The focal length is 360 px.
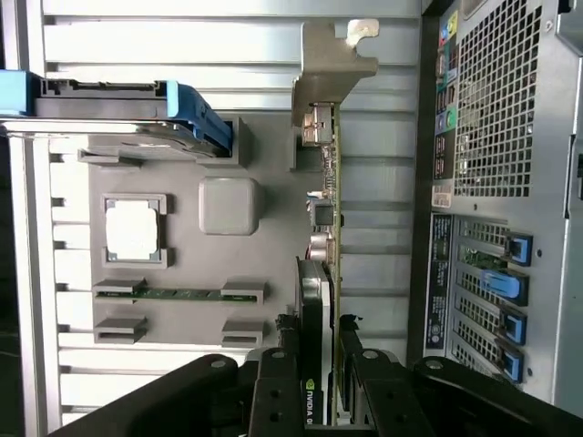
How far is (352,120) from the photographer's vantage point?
314 mm

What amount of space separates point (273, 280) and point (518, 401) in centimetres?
24.8

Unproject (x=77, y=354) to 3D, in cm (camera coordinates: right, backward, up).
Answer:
(-20.4, -33.9, -12.6)

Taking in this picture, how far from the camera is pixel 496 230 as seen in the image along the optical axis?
0.682 ft

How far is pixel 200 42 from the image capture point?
0.311m

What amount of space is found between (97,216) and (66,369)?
0.509ft

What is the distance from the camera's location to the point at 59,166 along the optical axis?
1.064 ft

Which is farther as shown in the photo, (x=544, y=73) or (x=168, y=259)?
(x=168, y=259)

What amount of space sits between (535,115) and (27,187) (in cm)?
39.2

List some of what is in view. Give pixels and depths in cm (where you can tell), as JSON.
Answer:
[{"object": "memory stick", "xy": [177, 295], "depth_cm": 30.7}, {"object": "gpu", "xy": [322, 238]}]

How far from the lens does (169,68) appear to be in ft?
1.030

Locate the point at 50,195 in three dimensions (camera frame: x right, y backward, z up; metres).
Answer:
(-0.221, -0.327, 0.025)

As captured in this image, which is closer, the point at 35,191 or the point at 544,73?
the point at 544,73

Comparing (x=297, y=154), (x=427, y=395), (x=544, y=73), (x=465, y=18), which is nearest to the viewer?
(x=427, y=395)

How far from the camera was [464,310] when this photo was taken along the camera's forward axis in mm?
284

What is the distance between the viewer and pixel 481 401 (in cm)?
8.5

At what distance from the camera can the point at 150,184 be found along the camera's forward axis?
1.046 feet

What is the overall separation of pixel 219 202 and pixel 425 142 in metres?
0.199
